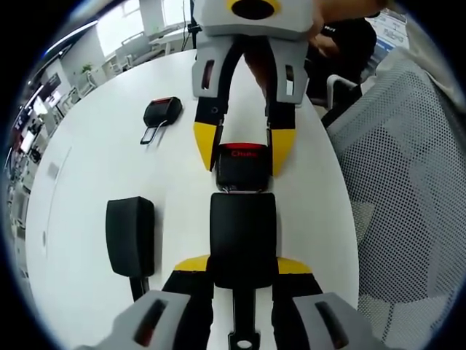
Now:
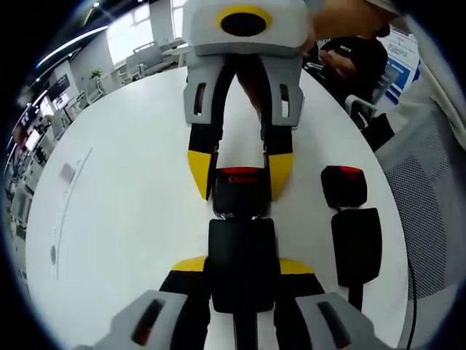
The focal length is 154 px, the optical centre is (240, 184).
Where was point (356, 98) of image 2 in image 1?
[338, 78]
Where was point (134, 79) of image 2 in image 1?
[124, 69]
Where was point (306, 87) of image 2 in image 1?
hidden
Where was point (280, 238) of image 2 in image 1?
[162, 216]
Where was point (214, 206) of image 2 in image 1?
moved
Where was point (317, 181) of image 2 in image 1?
hidden
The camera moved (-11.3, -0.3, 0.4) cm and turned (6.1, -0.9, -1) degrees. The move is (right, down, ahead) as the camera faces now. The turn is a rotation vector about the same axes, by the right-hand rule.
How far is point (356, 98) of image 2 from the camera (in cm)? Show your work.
In image 1: (338, 78)
Lens distortion: too large to triangulate
Estimated depth: about 53.8 cm
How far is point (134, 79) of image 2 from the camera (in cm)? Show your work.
In image 1: (124, 69)
Lens distortion: too large to triangulate
Estimated depth: about 211.3 cm
